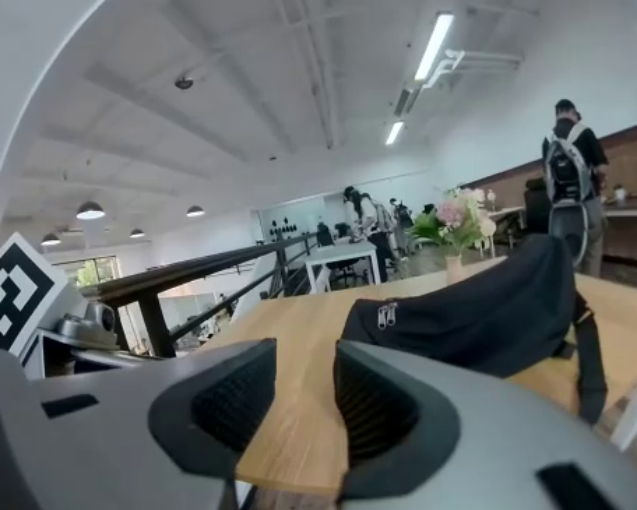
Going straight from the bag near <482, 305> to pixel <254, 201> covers 6.2 meters.
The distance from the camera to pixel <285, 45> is 2.1 meters.
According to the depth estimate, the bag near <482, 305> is 0.3 meters from the camera.
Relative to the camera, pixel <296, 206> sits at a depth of 6.0 meters.
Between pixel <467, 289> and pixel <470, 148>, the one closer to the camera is pixel <467, 289>.
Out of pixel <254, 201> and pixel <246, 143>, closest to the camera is pixel <246, 143>.
